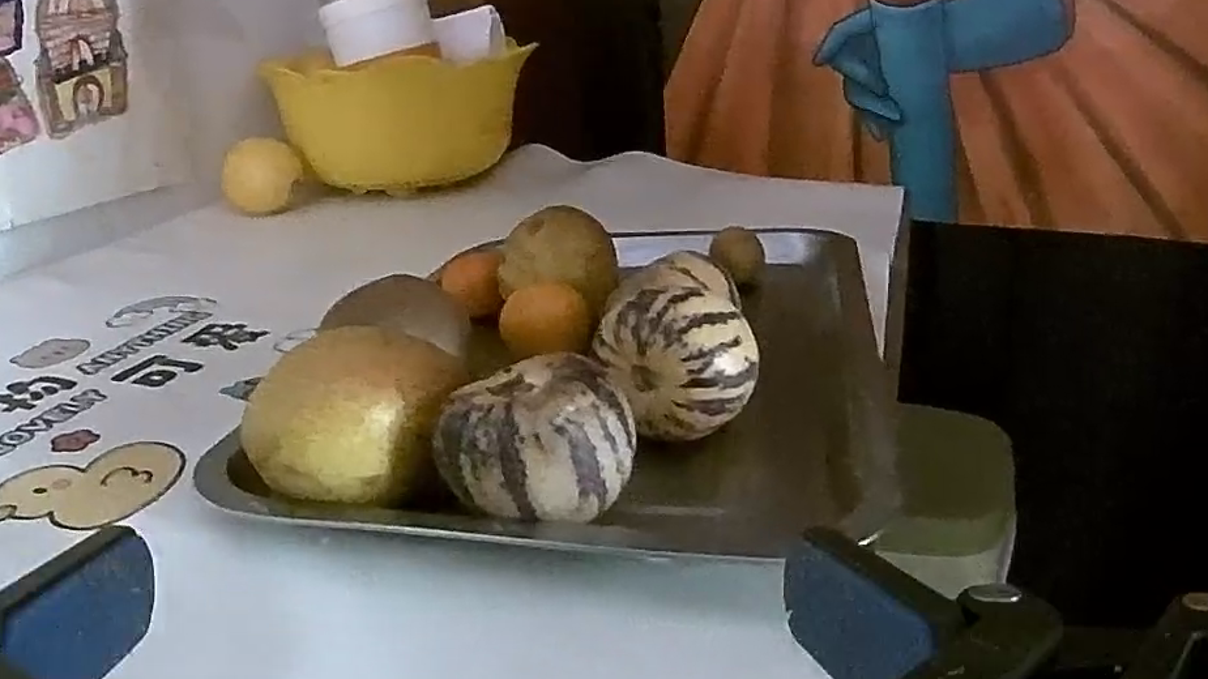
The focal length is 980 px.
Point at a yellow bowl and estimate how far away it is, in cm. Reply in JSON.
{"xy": [402, 122], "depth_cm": 67.2}
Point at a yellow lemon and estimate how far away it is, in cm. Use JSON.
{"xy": [264, 170], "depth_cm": 67.4}
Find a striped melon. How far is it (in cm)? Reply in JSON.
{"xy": [540, 440], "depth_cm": 24.0}
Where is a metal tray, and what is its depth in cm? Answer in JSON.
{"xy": [809, 452], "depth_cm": 29.1}
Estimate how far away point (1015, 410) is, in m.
0.901
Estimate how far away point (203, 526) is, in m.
0.281
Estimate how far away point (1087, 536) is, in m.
0.894
